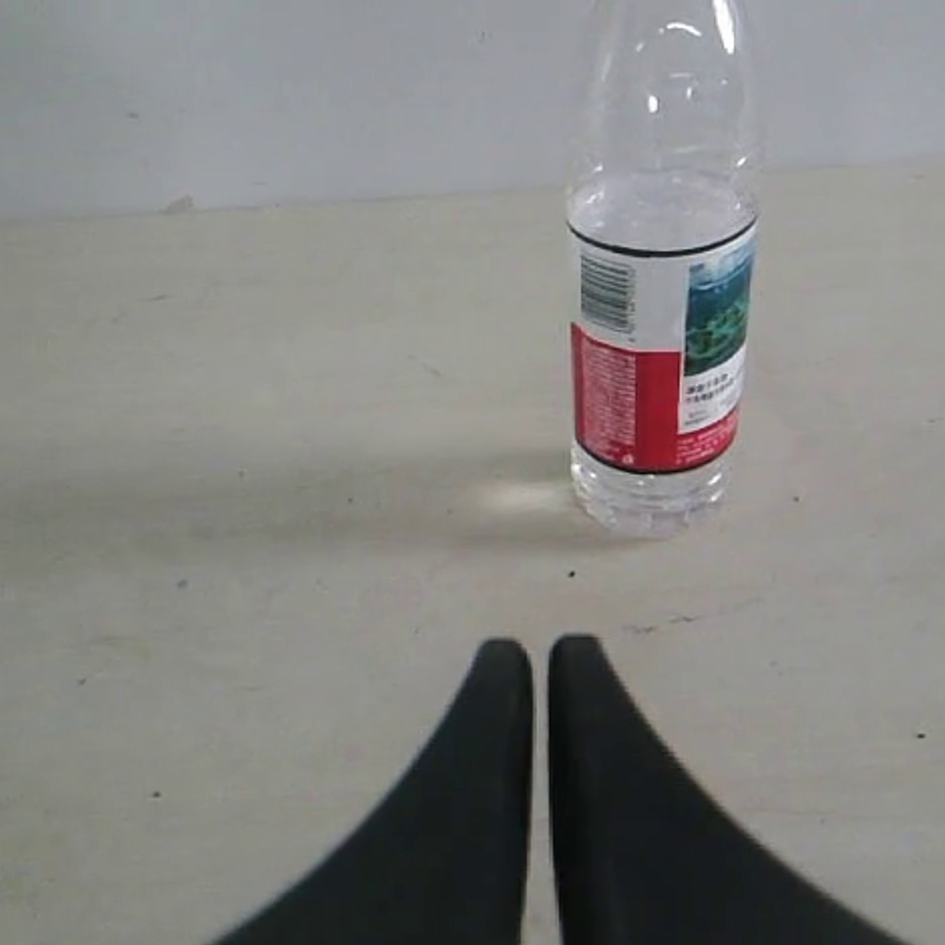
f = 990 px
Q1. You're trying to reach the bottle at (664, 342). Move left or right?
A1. right

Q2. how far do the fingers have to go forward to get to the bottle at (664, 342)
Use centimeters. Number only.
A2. 21.7

